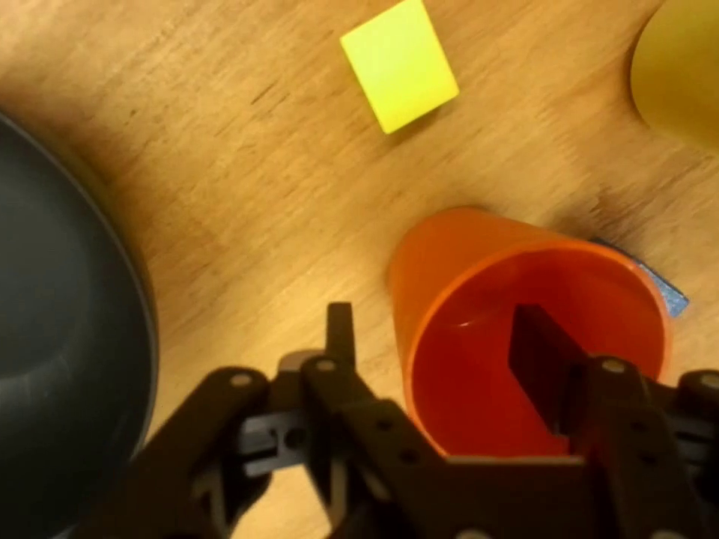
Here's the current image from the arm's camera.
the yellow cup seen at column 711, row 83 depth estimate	16.8 cm
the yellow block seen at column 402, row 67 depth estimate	17.8 cm
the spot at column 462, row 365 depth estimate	21.9 cm
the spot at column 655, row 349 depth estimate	16.4 cm
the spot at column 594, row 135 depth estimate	22.5 cm
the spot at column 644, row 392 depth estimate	11.9 cm
